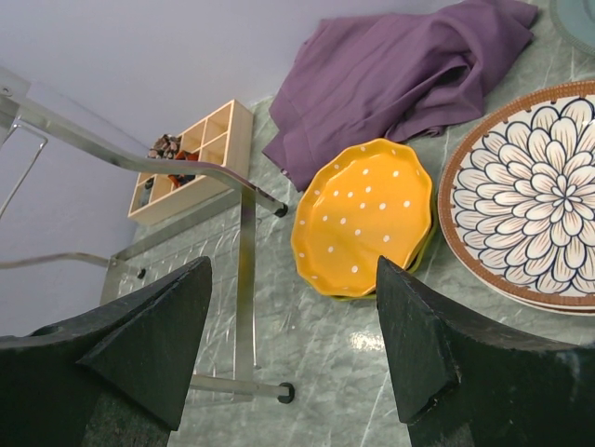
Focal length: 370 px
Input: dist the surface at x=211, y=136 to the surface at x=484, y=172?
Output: around 53.1 centimetres
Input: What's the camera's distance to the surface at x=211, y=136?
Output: around 73.0 centimetres
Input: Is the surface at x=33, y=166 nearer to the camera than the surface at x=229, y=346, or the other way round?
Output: the surface at x=229, y=346
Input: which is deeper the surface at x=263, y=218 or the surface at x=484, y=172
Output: the surface at x=263, y=218
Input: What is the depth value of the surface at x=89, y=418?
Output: around 6.9 centimetres
